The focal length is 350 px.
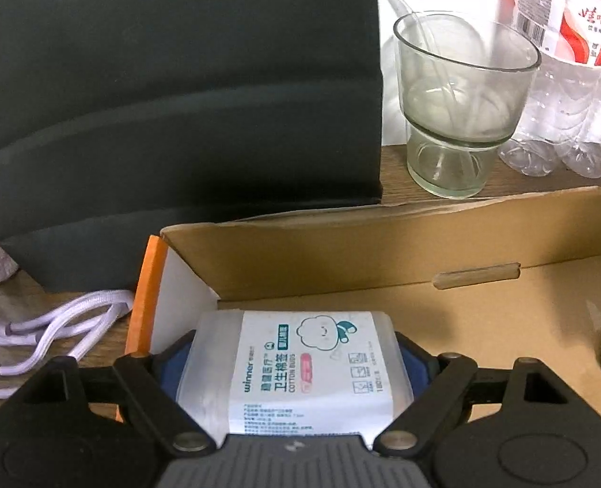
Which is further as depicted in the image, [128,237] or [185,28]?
[128,237]

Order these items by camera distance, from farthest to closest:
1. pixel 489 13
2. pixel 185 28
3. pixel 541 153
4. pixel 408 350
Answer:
pixel 541 153
pixel 489 13
pixel 408 350
pixel 185 28

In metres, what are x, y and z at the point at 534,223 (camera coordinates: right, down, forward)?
(0.115, -0.011, 0.147)

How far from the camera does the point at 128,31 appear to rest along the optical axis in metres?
0.091

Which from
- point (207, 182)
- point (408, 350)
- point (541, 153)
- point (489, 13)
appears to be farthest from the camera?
point (541, 153)

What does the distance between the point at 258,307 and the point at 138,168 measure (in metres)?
0.100

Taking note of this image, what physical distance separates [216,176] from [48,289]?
18.9 cm

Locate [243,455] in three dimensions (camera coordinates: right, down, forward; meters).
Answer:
(-0.010, 0.037, 0.054)

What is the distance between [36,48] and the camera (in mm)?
89

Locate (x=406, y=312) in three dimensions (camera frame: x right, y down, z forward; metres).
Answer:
(0.057, 0.037, 0.183)

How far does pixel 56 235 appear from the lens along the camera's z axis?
0.587ft

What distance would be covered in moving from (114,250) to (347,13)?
174 mm

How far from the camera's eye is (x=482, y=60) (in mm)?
187

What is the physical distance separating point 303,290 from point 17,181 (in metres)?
0.170

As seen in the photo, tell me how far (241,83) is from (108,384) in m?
0.103

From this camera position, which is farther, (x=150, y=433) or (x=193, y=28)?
(x=193, y=28)

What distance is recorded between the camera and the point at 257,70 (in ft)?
0.348

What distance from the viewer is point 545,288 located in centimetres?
17.5

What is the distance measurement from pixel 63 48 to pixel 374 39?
0.353 feet

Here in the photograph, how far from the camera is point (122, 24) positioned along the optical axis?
8.9 cm

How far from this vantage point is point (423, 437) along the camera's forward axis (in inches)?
2.31

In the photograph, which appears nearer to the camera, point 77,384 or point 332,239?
point 77,384

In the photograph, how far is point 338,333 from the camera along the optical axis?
0.117m
